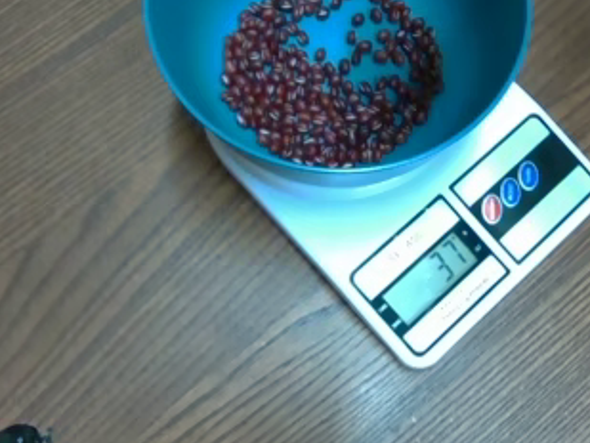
Measure how far the surface at (417, 422) and the surface at (438, 270) are from each other. In millimeters, please.
The distance is about 80 millimetres.

Quick sanity check: the surface at (522, 94) more than 140 millimetres out from the camera? True or false?
True

What depth would a depth sensor at the camera report for the surface at (184, 306)? In millimeters, please.
Roughly 335 millimetres.

How far off is the surface at (147, 323) from whoever took this picture? In millimeters, please.
I'd say 334 millimetres.

What's the camera depth reading for the surface at (438, 270)? In millimeters, please.
I'd estimate 316 millimetres.

From the viewpoint of this shot, is the surface at (543, 174) under 140 millimetres away? True or false?
False

